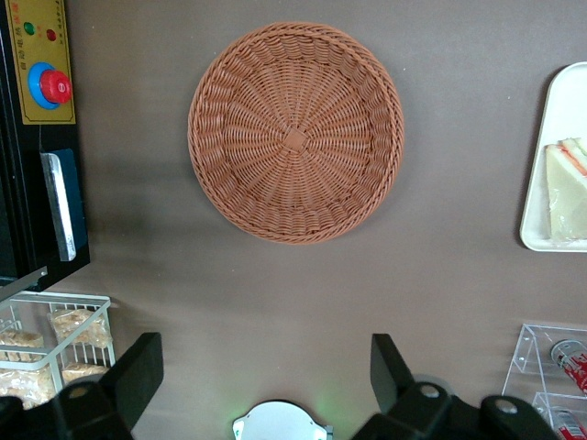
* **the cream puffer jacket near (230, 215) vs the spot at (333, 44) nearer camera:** Not found
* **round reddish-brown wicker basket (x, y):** (295, 133)
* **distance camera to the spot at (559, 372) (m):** 0.611
